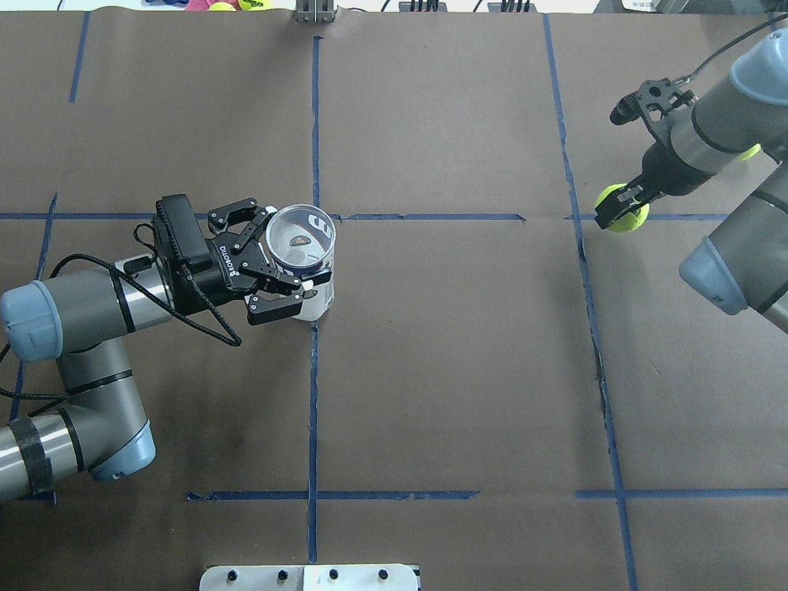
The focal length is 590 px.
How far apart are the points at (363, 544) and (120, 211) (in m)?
0.59
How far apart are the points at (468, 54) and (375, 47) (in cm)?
16.0
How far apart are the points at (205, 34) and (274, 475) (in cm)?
74.2
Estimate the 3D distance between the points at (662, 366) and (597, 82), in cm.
48.1
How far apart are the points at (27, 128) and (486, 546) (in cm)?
91.6
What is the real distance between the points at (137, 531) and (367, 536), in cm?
28.8
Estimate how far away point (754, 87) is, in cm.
55.1
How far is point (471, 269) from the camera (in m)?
0.86
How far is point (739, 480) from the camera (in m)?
0.77
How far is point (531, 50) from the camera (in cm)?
101.8
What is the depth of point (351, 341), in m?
0.83
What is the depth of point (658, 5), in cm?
107.8
